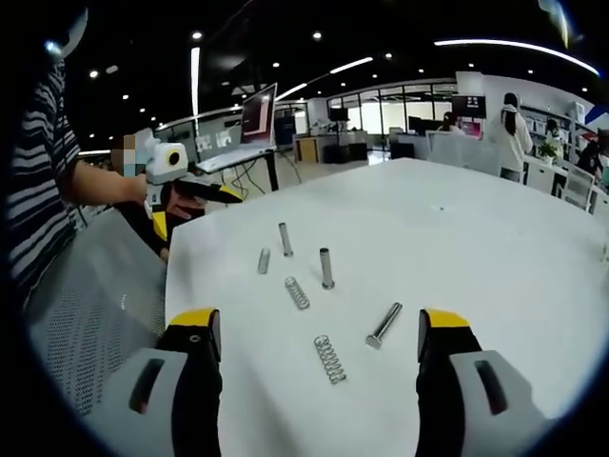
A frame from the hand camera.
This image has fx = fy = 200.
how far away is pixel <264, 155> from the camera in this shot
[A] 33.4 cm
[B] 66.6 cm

B

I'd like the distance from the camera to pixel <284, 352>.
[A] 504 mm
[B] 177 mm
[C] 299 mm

B

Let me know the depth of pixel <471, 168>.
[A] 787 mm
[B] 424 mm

A

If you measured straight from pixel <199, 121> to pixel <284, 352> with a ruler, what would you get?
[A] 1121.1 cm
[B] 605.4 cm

B

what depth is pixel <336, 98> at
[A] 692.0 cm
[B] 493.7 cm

B

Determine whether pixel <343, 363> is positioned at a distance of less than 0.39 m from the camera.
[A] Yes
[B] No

A

